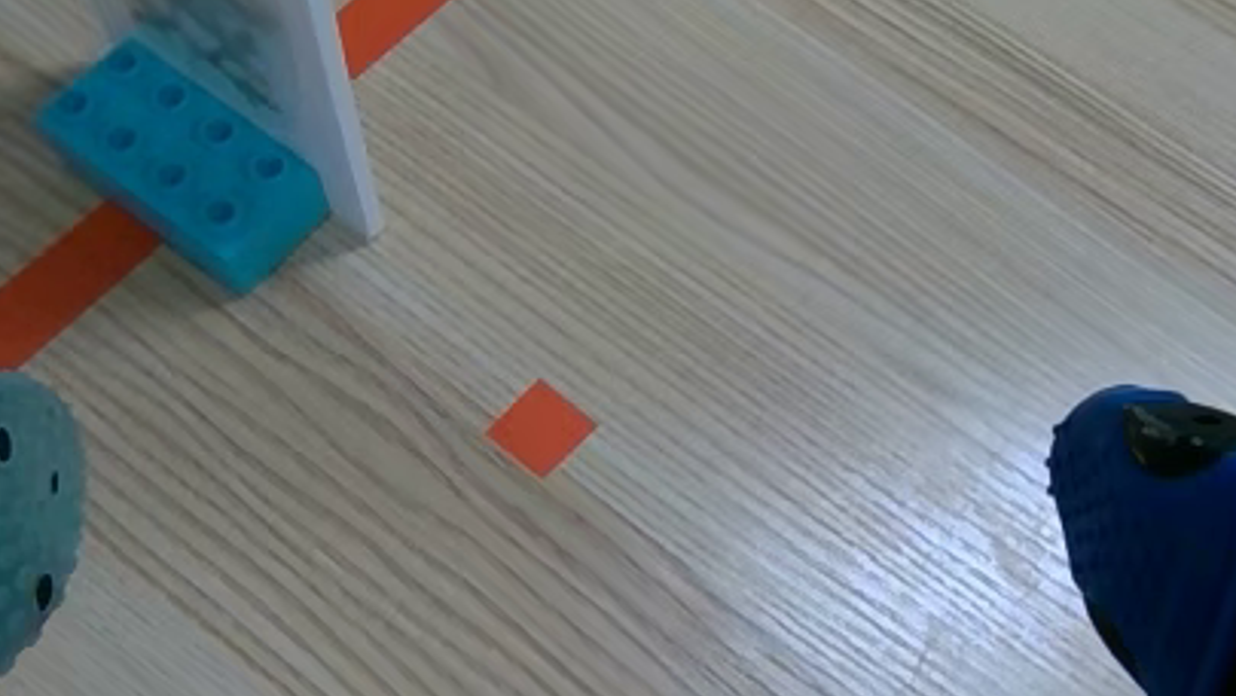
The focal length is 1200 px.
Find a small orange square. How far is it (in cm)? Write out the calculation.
Pixel: (541, 425)
Opposite edges: (513, 457), (569, 401)
Size in pixels = √((569 − 513)² + (457 − 401)²) = 79 px
True size ≈ 2.0 cm
Distance = focal length × true size / size in pixels = 1200 × 2.0 / 79 = 30.4 cm
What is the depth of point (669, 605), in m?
0.284
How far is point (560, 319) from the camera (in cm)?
31.0
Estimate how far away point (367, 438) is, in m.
0.290
